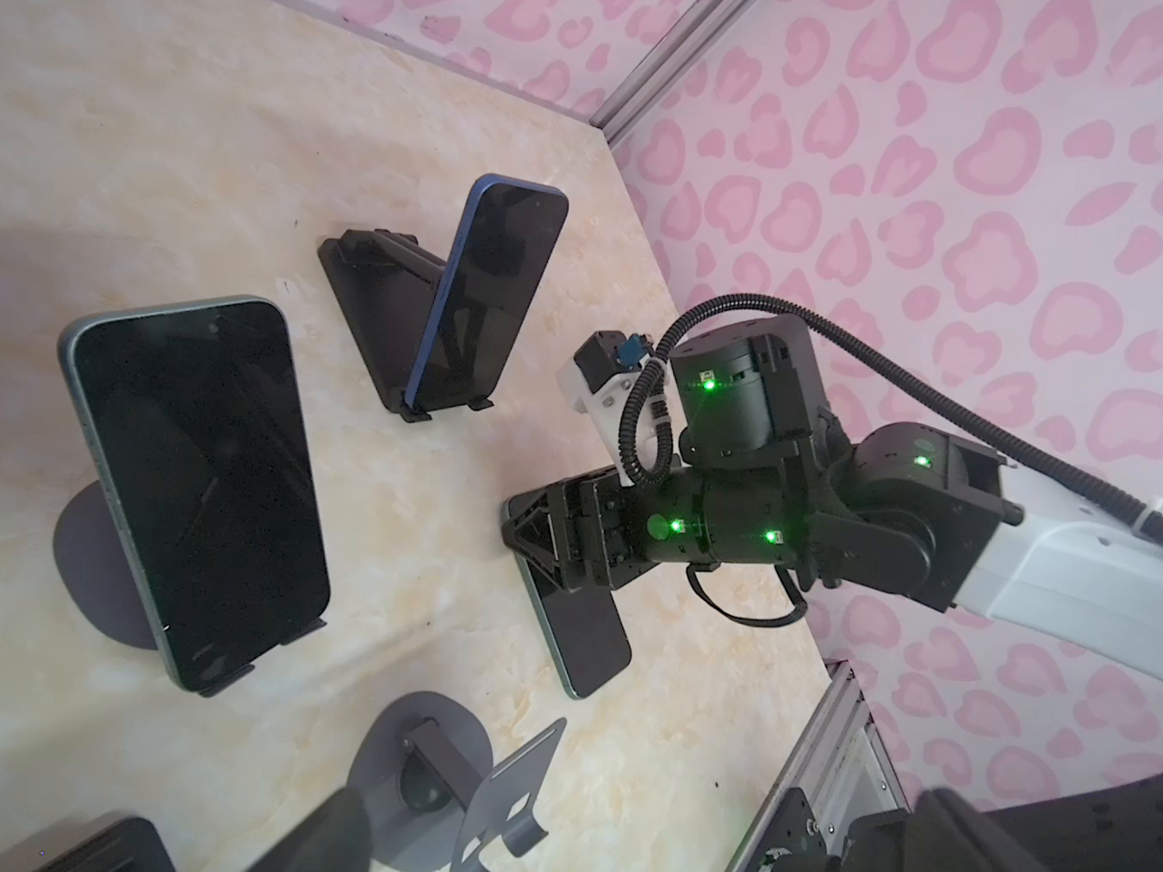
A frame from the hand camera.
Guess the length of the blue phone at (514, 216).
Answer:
The longest measurement of the blue phone at (514, 216) is around 14.2 centimetres.
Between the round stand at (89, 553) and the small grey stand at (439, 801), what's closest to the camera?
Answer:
From the camera's viewpoint, the closer of the round stand at (89, 553) and the small grey stand at (439, 801) is the round stand.
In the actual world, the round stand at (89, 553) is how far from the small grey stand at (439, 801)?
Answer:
A straight line from the round stand at (89, 553) to the small grey stand at (439, 801) would be 19.9 centimetres long.
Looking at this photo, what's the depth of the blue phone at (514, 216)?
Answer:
From the look of it, the blue phone at (514, 216) is 31.6 centimetres from the camera.
